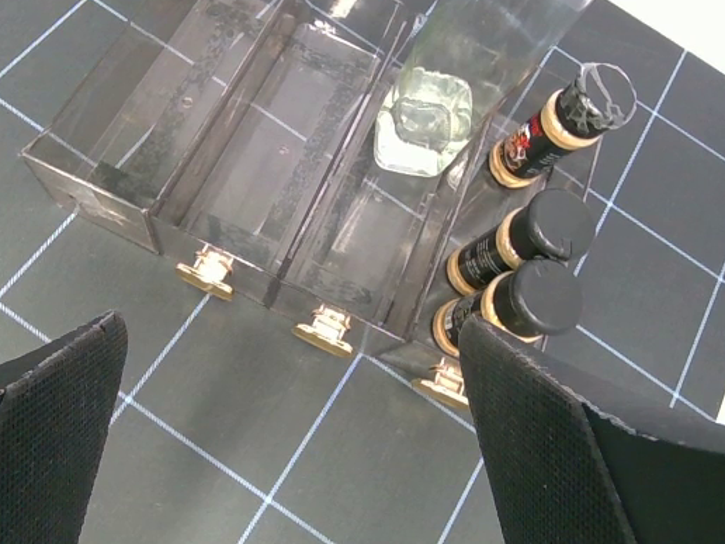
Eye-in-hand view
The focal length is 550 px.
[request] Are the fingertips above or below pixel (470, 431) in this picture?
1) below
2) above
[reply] 2) above
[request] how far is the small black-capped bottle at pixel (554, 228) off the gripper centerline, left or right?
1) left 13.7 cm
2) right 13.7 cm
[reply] 2) right 13.7 cm
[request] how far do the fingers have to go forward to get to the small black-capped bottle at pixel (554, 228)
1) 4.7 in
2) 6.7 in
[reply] 1) 4.7 in
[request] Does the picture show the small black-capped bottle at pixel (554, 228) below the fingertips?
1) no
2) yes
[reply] 1) no
